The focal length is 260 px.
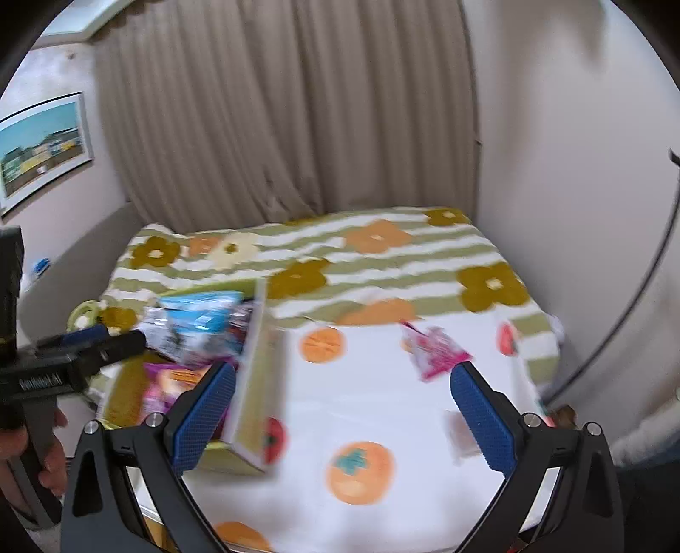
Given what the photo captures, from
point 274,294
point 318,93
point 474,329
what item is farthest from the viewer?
point 318,93

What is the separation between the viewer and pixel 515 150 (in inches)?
31.31

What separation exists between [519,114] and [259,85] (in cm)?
118.6

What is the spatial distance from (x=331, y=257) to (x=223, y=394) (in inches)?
37.54

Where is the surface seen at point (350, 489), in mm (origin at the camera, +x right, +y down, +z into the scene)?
(12, 259, 266)

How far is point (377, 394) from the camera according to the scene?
0.379m

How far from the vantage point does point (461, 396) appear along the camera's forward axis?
0.314 feet

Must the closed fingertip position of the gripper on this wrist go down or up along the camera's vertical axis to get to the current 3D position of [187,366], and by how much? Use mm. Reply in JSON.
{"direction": "down", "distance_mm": 62}

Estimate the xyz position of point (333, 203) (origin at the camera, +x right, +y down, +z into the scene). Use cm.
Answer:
(-4.0, -49.4, 141.6)

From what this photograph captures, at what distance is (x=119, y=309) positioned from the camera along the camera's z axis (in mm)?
815

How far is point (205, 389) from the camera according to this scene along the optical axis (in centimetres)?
8.3

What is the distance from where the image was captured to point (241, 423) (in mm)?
256

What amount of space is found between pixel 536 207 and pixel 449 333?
2.488 ft

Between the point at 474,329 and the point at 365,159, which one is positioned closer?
the point at 474,329

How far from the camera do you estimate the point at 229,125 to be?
1.055 m

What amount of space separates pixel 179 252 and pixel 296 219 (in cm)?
67.2

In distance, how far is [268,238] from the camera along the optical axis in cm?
122.5

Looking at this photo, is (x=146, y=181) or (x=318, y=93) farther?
(x=146, y=181)

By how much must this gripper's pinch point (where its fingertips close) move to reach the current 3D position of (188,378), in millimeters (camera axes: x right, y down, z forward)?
(-191, 72, 141)

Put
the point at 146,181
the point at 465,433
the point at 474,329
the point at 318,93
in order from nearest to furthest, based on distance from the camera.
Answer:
the point at 465,433 < the point at 474,329 < the point at 318,93 < the point at 146,181

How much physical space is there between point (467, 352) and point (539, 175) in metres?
0.807

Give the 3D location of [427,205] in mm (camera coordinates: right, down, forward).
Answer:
(516, -507, 1439)

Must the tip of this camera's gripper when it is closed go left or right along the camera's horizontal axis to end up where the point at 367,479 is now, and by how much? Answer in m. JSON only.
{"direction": "right", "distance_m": 0.034}

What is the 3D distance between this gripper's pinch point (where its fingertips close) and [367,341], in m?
0.346

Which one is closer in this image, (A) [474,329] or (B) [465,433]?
(B) [465,433]

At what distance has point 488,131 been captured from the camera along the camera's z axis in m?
0.952

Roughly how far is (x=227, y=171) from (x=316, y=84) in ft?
2.257
